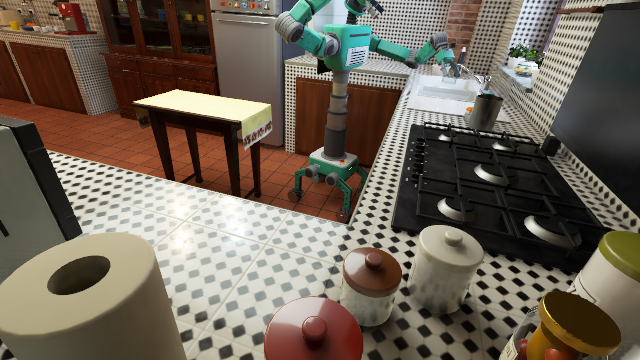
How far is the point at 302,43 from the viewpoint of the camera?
4.553ft

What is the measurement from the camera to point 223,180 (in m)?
2.600

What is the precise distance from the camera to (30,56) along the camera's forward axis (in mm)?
3636

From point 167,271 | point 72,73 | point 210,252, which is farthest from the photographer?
point 72,73

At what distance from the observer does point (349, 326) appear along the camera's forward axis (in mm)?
317

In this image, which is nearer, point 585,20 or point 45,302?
point 45,302

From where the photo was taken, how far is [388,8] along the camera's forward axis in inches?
112.09

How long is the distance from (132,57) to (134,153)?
3.849 ft

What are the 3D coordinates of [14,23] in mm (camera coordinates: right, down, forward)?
(-3713, -1902, 3586)

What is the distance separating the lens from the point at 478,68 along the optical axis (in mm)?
2606

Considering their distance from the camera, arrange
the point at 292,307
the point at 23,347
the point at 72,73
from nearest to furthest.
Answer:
the point at 23,347 → the point at 292,307 → the point at 72,73

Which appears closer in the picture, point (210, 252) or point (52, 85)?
point (210, 252)

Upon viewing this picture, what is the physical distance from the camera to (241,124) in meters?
1.741

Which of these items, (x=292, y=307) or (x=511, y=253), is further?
(x=511, y=253)

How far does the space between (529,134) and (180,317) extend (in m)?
1.471

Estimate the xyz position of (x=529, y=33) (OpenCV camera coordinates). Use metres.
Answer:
(1.470, -1.028, 2.071)

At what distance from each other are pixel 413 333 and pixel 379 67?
258.1 cm

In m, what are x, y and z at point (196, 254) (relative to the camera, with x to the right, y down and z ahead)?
(-0.239, 0.144, 0.571)

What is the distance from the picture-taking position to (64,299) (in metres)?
0.210

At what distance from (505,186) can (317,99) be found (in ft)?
7.169

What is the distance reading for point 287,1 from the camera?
8.662ft

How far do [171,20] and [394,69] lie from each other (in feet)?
7.681

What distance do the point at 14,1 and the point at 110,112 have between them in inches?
83.53
